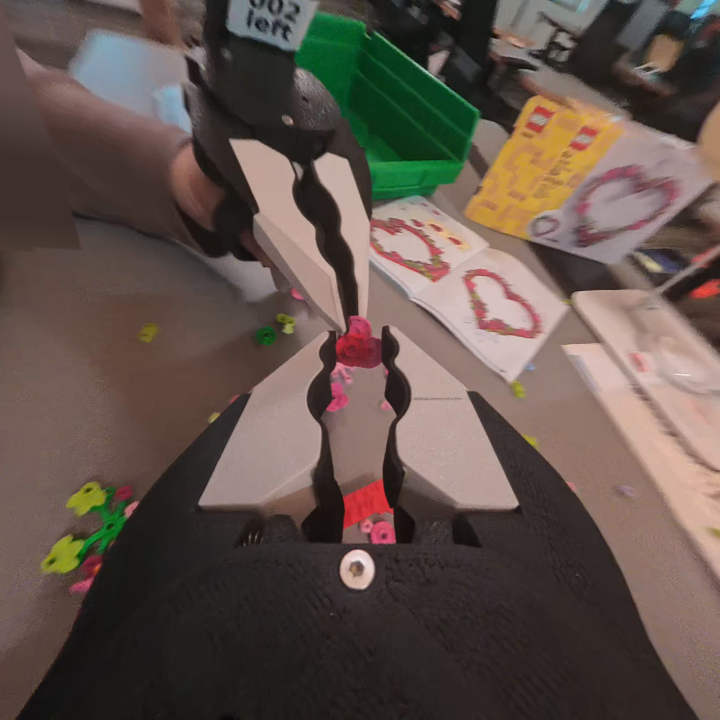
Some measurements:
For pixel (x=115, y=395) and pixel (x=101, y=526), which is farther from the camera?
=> Pixel (x=115, y=395).
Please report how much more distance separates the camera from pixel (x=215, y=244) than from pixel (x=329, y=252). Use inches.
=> 2.5 inches.
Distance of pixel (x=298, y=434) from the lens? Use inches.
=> 3.2 inches.
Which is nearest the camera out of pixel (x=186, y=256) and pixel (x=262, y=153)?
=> Pixel (x=262, y=153).
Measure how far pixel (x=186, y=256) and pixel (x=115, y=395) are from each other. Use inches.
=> 5.4 inches.
